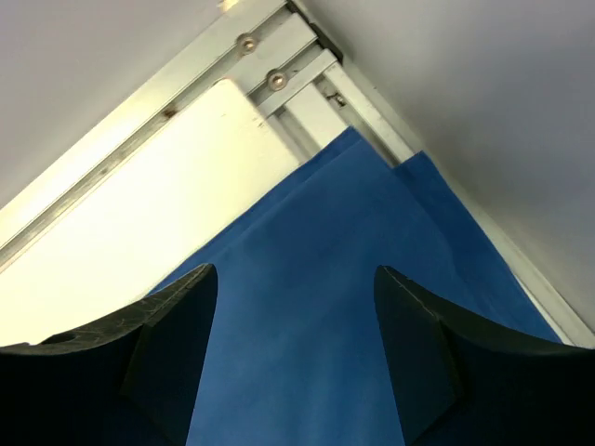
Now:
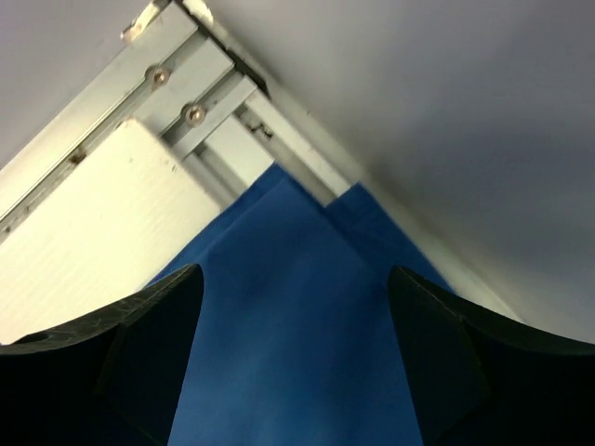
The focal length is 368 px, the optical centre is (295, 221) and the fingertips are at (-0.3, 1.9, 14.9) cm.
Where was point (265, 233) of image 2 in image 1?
[336, 187]
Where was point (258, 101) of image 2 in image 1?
[336, 72]
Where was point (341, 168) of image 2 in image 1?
[405, 138]
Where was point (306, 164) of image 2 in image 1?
[374, 132]
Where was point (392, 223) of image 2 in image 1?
[450, 191]
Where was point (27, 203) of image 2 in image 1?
[122, 150]
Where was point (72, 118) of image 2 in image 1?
[168, 77]
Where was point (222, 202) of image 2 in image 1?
[299, 159]
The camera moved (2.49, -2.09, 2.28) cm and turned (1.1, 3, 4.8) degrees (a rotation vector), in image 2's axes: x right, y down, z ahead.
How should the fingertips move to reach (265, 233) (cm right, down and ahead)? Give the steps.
Match in image 1: (336, 187)
Lens distortion: small
Without the rotation = (336, 187) rotated by (-1.1, -3, -4.8) degrees = (314, 192)
Shift in x = 314 − 265 = 49 px
Pixels from centre = 314 − 295 = 19 px
Depth = (focal length × move right − pixels from centre × move ahead) / shift = (368 × 2.49 − 19 × 2.28) / 49 = (916.32 − 43.32) / 49 = 873 / 49 = 17.8 cm
Right of the camera = (x − centre x) × depth / focal length = (265 − 295) × 17.8 / 368 = -1.5 cm
Down from the camera = (y − centre y) × depth / focal length = (233 − 221) × 17.8 / 368 = 0.6 cm
Offset = (right, down, depth) − fingertips = (-1.5, 0.6, 17.8) − (-0.3, 1.9, 14.9) = (-1.2, -1.3, 2.9) cm
Between the fingers? no
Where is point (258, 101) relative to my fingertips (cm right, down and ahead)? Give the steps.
Match in image 1: (336, 72)
Lens distortion: small
Without the rotation = (336, 72) rotated by (-1.1, -3, -4.8) degrees = (304, 79)
Shift in x = 304 − 258 = 46 px
Pixels from centre = 304 − 295 = 9 px
Depth = (focal length × move right − pixels from centre × move ahead) / shift = (368 × 2.49 − 9 × 2.28) / 46 = (916.32 − 20.52) / 46 = 895.8 / 46 = 19.5 cm
Right of the camera = (x − centre x) × depth / focal length = (258 − 295) × 19.5 / 368 = -2.0 cm
Down from the camera = (y − centre y) × depth / focal length = (101 − 221) × 19.5 / 368 = -6.4 cm
Offset = (right, down, depth) − fingertips = (-2.0, -6.4, 19.5) − (-0.3, 1.9, 14.9) = (-1.7, -8.3, 4.6) cm
Between the fingers? no
